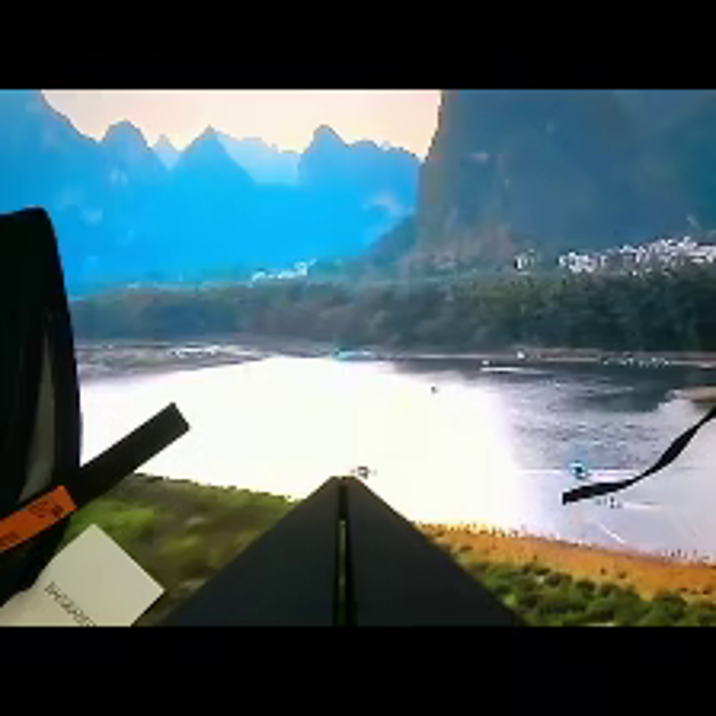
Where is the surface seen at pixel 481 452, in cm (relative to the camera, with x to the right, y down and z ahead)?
(9.7, 5.4, 50.7)

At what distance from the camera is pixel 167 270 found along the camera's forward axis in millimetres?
594

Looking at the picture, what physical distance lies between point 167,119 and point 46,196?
0.112 metres

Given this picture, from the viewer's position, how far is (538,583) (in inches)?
18.49

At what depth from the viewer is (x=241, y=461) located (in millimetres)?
519

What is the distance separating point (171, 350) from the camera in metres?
0.579

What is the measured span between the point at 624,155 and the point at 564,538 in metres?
0.280

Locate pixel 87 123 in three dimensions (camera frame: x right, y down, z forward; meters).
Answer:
(-0.191, -0.192, 0.596)

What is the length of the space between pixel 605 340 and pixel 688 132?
0.558 feet

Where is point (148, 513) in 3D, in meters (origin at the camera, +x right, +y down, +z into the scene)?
(-0.121, 0.094, 0.503)

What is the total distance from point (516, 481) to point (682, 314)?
0.163 metres

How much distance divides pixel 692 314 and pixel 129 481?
1.301 feet

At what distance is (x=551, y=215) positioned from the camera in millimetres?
552

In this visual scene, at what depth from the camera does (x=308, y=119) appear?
0.582 meters

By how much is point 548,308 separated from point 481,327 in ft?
0.158

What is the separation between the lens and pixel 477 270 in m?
0.549

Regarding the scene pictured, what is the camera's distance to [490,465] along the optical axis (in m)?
0.504

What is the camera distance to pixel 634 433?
1.651ft
